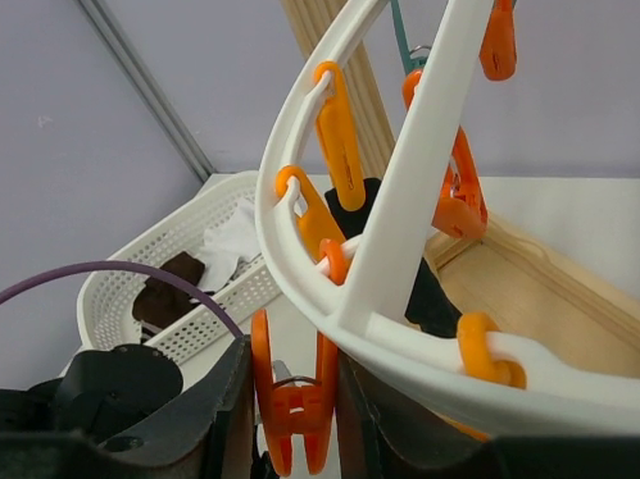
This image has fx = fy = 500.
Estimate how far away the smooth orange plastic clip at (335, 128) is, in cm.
24.3
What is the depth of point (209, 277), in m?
0.78
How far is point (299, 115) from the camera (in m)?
0.21
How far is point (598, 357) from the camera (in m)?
0.49
